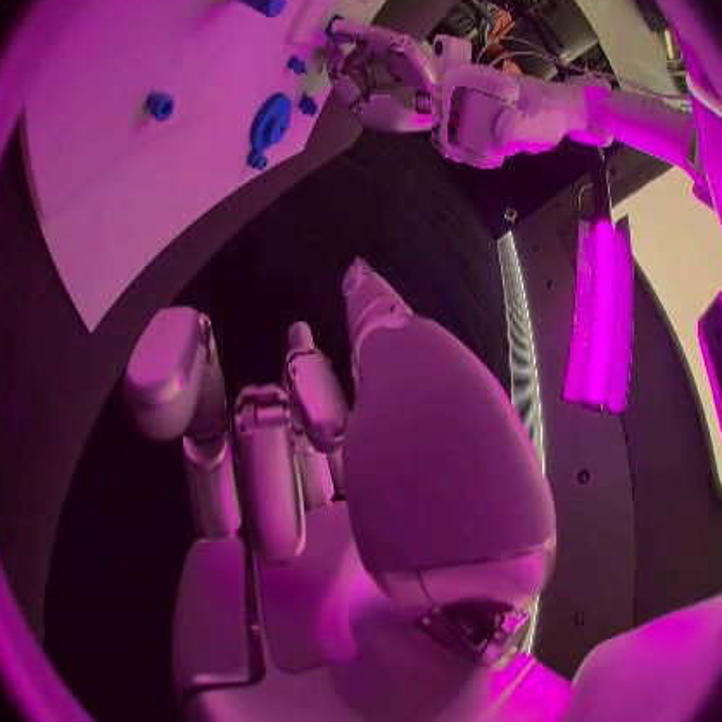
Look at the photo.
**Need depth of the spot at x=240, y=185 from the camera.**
About 258 millimeters from the camera.

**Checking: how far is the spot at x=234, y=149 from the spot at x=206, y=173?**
I get 40 millimeters.

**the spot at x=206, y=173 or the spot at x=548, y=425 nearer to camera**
The spot at x=206, y=173 is nearer the lens.

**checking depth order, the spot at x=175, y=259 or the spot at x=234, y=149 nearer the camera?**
Pretty sure it's the spot at x=234, y=149.

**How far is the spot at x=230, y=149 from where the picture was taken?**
Maybe 190 millimeters.

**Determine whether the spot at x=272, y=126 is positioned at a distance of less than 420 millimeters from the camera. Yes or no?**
yes

